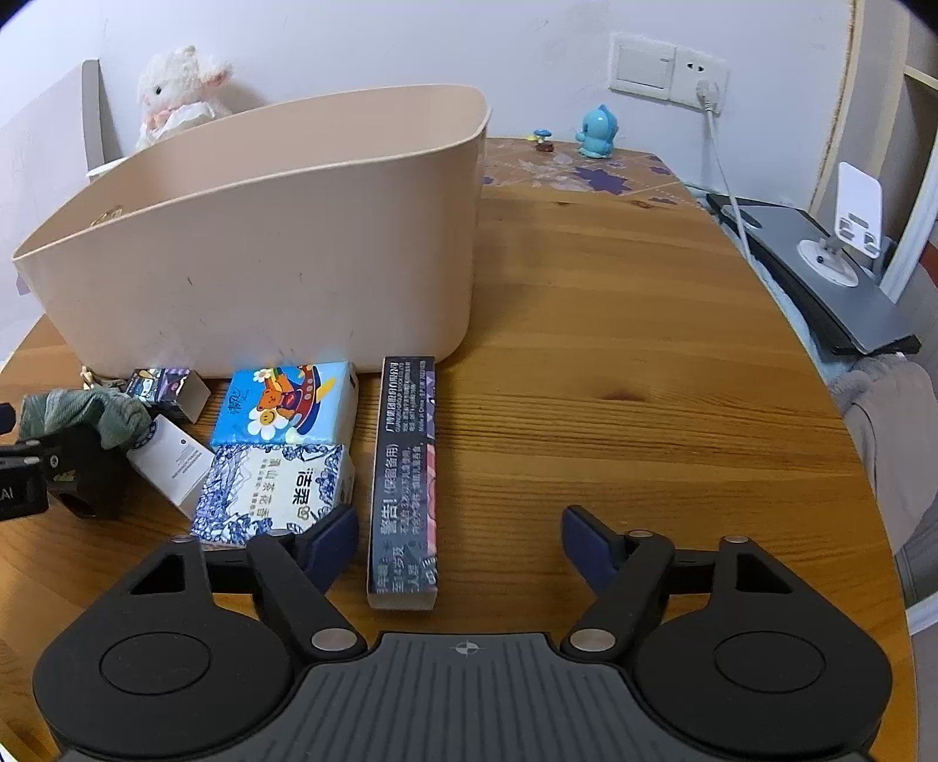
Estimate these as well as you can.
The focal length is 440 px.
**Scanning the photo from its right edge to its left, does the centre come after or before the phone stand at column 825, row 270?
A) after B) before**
A

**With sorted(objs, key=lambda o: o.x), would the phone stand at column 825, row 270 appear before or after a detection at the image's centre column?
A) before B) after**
B

